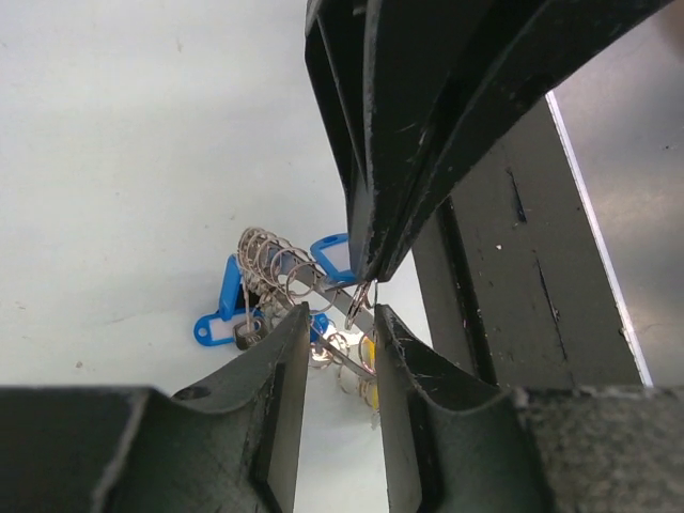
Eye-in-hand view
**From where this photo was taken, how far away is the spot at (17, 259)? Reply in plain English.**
The spot at (17, 259) sits 0.294 m from the camera.

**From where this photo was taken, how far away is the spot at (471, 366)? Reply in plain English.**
The spot at (471, 366) sits 0.323 m from the camera.

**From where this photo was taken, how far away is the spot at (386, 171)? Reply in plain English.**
The spot at (386, 171) sits 0.101 m from the camera.

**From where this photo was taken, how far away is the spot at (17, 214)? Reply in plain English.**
The spot at (17, 214) sits 0.302 m from the camera.

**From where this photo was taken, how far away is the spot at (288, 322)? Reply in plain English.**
The spot at (288, 322) sits 0.117 m from the camera.

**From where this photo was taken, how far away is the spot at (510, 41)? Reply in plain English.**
The spot at (510, 41) sits 0.074 m from the camera.

